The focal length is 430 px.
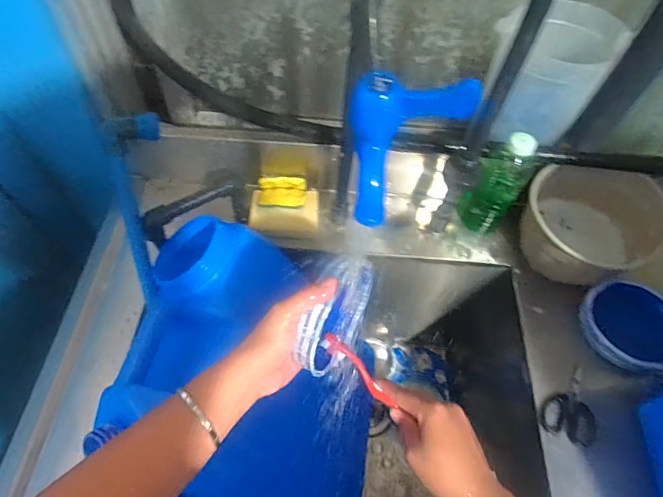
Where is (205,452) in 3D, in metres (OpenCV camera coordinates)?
(-0.101, 0.163, 0.339)

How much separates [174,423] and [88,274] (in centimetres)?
38.3

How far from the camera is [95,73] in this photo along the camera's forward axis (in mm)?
640

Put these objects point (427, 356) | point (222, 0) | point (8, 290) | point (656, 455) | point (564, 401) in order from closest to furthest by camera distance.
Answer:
1. point (656, 455)
2. point (564, 401)
3. point (222, 0)
4. point (8, 290)
5. point (427, 356)

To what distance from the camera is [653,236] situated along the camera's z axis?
21.95 inches

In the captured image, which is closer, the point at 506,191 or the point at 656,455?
the point at 656,455

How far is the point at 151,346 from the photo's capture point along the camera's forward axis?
1.578 ft

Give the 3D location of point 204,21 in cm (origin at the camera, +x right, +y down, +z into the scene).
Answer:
(-19.1, -33.9, 63.7)

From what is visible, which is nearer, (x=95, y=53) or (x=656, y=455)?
(x=656, y=455)

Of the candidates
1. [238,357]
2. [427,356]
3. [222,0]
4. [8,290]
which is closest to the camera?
[238,357]

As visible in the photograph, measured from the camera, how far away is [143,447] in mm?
309

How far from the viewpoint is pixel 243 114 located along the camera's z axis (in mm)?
633

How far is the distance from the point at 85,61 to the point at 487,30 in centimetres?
57.7

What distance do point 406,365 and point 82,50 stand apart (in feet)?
2.601

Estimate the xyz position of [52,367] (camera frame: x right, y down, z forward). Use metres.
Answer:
(-0.361, 0.153, 0.542)

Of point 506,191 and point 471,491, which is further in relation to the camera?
point 506,191

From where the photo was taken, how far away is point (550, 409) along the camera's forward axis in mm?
538

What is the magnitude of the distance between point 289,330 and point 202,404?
92 millimetres

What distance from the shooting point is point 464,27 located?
61.4 cm

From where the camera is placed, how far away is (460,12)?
1.964 feet

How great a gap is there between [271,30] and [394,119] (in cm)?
48.0

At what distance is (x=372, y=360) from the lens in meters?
0.778

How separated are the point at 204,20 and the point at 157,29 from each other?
0.255ft
